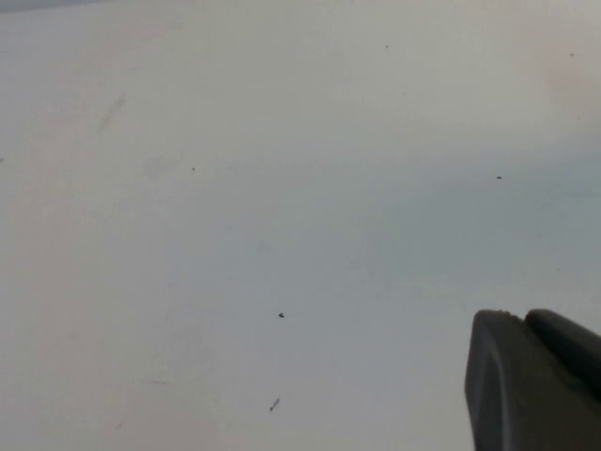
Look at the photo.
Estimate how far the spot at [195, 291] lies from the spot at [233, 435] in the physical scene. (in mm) Close to 79 mm.
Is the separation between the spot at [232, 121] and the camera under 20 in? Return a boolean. True
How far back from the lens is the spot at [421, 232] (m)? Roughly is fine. 0.29 m or so.
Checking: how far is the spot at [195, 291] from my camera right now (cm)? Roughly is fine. Roughly 28 cm from the viewpoint.
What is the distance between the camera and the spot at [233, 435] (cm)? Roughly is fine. The depth is 23 cm.
